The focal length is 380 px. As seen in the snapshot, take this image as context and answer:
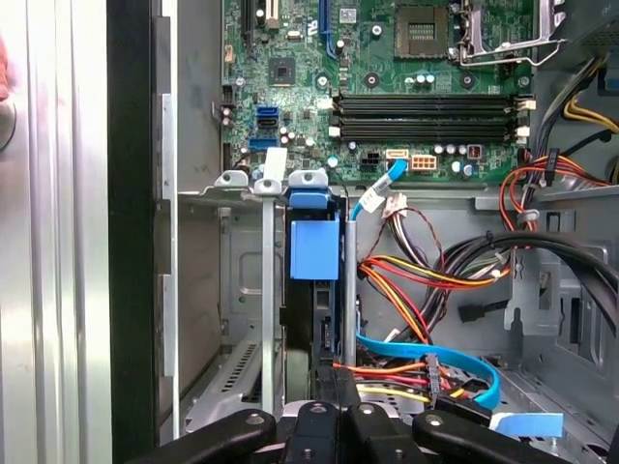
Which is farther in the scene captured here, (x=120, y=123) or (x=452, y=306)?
(x=452, y=306)

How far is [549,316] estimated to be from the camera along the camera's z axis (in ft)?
0.874

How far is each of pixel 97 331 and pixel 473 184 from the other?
1.160 feet

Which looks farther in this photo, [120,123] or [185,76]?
[185,76]

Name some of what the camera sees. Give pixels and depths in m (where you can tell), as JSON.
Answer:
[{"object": "disk", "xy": [315, 280], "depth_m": 0.176}, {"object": "flat light-blue cable", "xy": [435, 352]}, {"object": "thin metal divider", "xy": [268, 290], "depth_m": 0.176}]

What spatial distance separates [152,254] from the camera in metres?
0.159

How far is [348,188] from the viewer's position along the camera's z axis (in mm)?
321

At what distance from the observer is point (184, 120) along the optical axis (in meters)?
0.244

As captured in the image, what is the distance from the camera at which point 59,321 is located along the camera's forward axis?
343mm

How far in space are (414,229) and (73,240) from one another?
300 millimetres

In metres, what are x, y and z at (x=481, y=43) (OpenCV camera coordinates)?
(0.133, -0.151, 0.295)

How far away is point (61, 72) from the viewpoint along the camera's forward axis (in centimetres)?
33.3

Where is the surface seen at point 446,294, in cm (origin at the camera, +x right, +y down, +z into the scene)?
(9.6, 4.0, 26.7)

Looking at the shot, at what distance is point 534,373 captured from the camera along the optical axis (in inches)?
11.64

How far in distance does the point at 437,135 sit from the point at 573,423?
21.3 centimetres

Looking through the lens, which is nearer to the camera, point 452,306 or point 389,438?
point 389,438

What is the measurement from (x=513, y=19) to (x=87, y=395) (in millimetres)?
486

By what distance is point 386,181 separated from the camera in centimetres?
26.1
